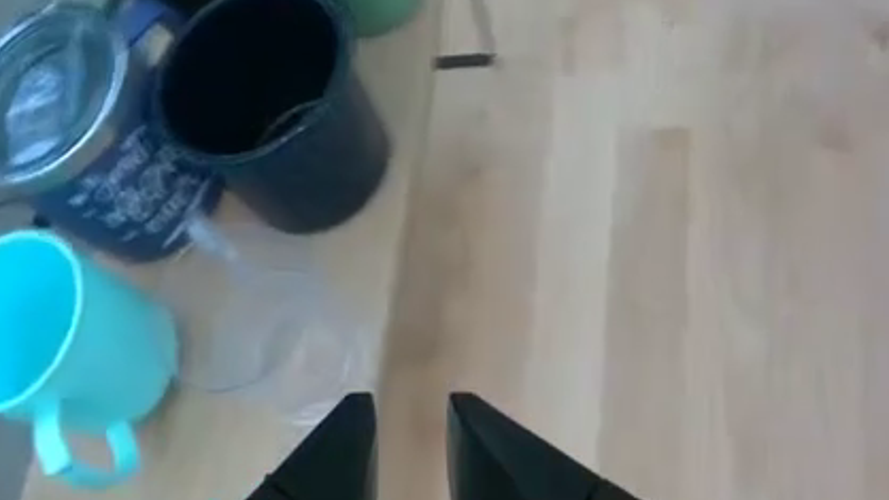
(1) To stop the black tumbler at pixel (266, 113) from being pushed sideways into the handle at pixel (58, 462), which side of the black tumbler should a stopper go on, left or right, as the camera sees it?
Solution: left
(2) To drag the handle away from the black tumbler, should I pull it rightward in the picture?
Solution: no
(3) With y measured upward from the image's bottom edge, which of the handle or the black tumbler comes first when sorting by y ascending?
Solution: the handle
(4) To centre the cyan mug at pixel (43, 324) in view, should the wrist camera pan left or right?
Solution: left
